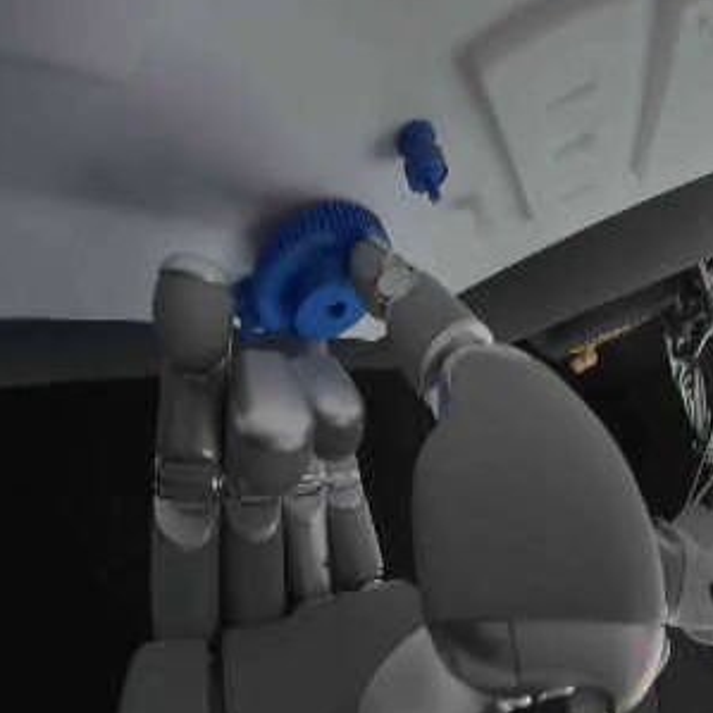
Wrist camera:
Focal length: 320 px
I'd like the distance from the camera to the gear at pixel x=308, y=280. About 4.8 inches.
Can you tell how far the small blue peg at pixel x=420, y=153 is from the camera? About 3.6 inches.
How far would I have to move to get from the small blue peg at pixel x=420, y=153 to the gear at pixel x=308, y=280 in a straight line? About 2.2 inches.
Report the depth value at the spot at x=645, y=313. About 34.7 inches.
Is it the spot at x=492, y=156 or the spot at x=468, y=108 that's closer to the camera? The spot at x=468, y=108.
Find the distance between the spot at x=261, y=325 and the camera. About 5.6 inches.
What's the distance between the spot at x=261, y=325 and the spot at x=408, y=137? About 3.5 inches.
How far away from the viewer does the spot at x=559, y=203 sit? About 5.4 inches.
